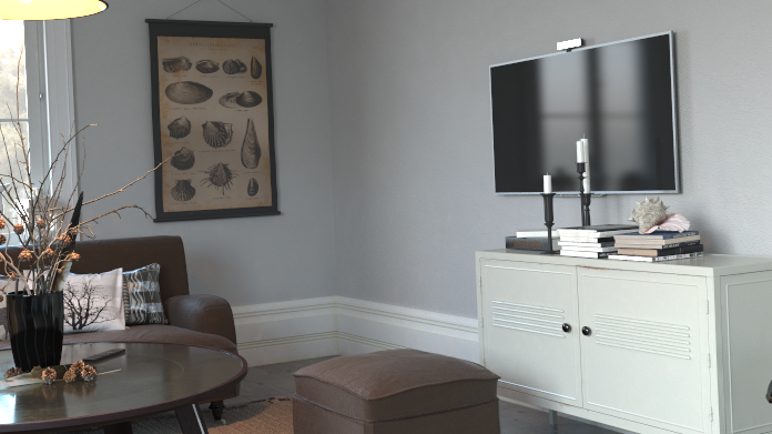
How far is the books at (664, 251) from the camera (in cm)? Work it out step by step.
Edges: (616, 253), (703, 247)
Physical size ≈ 30.1 cm
Apparent size = sqrt((703 - 616)^2 + (253 - 247)^2) = 87 px
Focal length ≈ 980 px
Depth = focal length * physical size / apparent size = 980 * 30.1 / 87 = 339.1 cm
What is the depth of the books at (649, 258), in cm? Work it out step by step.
Edges: (608, 258), (701, 256)
Physical size ≈ 32.3 cm
Apparent size = sqrt((701 - 608)^2 + (258 - 256)^2) = 93 px
Depth = focal length * physical size / apparent size = 980 * 32.3 / 93 = 340.4 cm
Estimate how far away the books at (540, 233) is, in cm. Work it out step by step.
Edges: (515, 233), (559, 233)
Physical size ≈ 18.1 cm
Apparent size = 559 - 515 = 44 px
Depth = focal length * physical size / apparent size = 980 * 18.1 / 44 = 403.1 cm
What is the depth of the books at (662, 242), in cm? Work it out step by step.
Edges: (614, 242), (699, 240)
Physical size ≈ 29.0 cm
Apparent size = sqrt((699 - 614)^2 + (242 - 240)^2) = 85 px
Depth = focal length * physical size / apparent size = 980 * 29.0 / 85 = 334.4 cm
